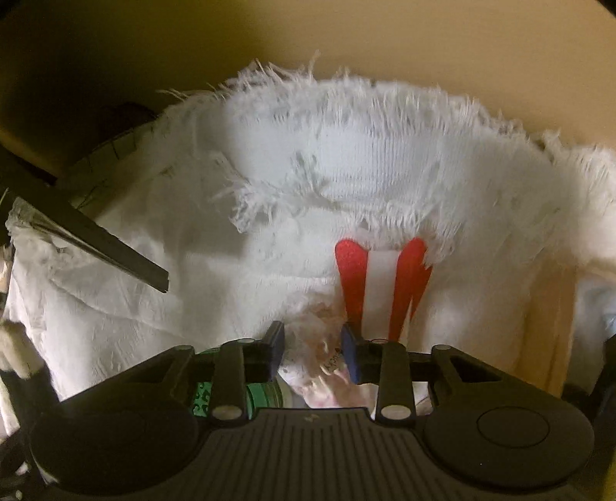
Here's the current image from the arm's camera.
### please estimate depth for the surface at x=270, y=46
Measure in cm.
Approx. 11.5 cm

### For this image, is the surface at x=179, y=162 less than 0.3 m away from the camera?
Yes

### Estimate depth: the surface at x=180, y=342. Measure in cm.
Approx. 23.8 cm

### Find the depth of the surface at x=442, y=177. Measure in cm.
Approx. 13.1 cm

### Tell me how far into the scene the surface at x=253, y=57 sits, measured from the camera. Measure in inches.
Approx. 4.7 in

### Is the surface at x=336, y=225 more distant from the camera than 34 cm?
No

